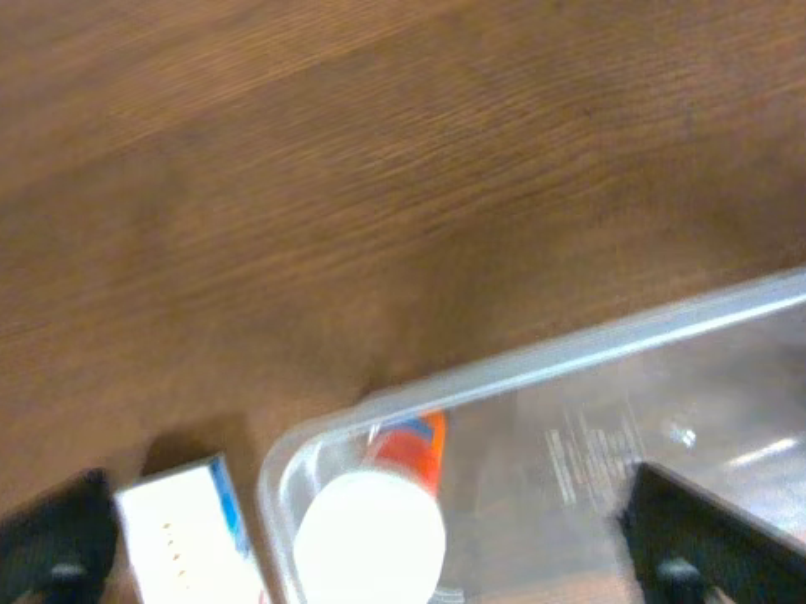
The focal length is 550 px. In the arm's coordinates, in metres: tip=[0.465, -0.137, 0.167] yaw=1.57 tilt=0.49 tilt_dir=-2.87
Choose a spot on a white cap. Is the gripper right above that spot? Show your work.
White cap: at (368, 551)
Spot straight below the gripper: (422, 378)
Error right in the image ≈ -0.005 m
Error up in the image ≈ -0.025 m
Image right, in the arm's axes = (cos(yaw), sin(yaw)) = (cos(1.57), sin(1.57)) = (0.001, 1.000)
Image up, in the arm's axes = (-sin(yaw), cos(yaw)) = (-1.000, 0.001)
Move = error right × image right + error up × image up = -0.005 × (0.001, 1.000) + (-0.025) × (-1.000, 0.001) = (0.025, -0.005) m
New position = tip + move = (0.465, -0.137) + (0.025, -0.005) = (0.490, -0.142) m
Distance to move = √(0.025² + (-0.005)²) = 0.025 m
Lined up (within 0.02 m)? 0.025 ≥ 0.02, so no
